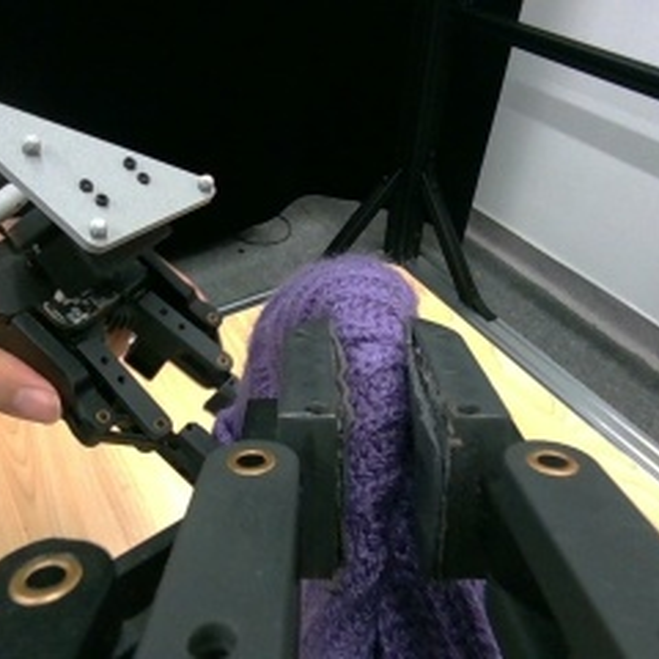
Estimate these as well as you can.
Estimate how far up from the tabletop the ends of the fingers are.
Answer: 35 centimetres
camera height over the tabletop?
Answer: 42 centimetres
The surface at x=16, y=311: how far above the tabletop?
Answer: 29 centimetres
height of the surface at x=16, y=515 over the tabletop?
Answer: 0 centimetres
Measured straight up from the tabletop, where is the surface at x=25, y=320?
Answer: 29 centimetres
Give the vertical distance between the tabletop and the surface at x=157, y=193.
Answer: 33 centimetres
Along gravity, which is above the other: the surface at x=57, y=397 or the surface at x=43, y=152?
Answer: the surface at x=43, y=152
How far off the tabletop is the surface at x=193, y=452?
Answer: 24 centimetres
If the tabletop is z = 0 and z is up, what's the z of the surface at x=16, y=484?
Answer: 0 centimetres
